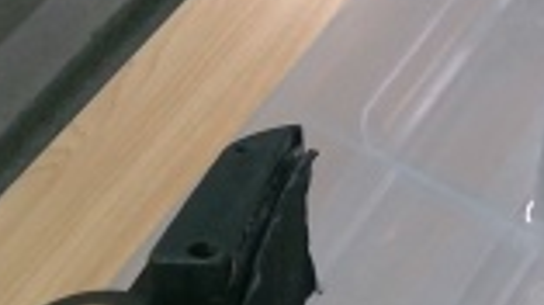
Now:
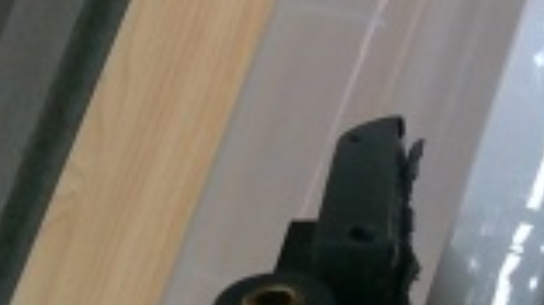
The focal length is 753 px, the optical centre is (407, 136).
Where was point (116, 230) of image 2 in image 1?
[97, 187]
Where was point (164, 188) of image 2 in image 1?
[156, 162]
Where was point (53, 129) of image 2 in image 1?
[6, 154]
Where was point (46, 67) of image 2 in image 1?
[23, 95]
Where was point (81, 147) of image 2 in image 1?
[89, 112]
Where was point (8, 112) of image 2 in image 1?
out of view
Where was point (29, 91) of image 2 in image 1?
out of view
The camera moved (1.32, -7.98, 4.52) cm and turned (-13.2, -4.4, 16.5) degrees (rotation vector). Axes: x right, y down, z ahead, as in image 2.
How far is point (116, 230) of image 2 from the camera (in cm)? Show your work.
Same point in image 1: (97, 187)
Lens distortion: small
Without the rotation = (97, 187) rotated by (13.2, 4.4, -16.5) degrees = (164, 92)
Parallax in y = 92 − 230 = -138 px
Pixels from centre = 92 − 136 = -44 px
Depth = (focal length × move down − pixels from centre × move ahead) / parallax = (753 × (-7.98) − (-44) × 4.52) / (-138) = (-6008.94 − (-198.88)) / (-138) = -5810.06 / (-138) = 42.1 cm
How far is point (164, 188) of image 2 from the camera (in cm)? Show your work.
Same point in image 1: (156, 162)
Lens distortion: small
Without the rotation = (156, 162) rotated by (13.2, 4.4, -16.5) degrees = (209, 52)
Parallax in y = 52 − 188 = -136 px
Pixels from centre = 52 − 136 = -84 px
Depth = (focal length × move down − pixels from centre × move ahead) / parallax = (753 × (-7.98) − (-84) × 4.52) / (-136) = (-6008.94 − (-379.68)) / (-136) = -5629.26 / (-136) = 41.4 cm
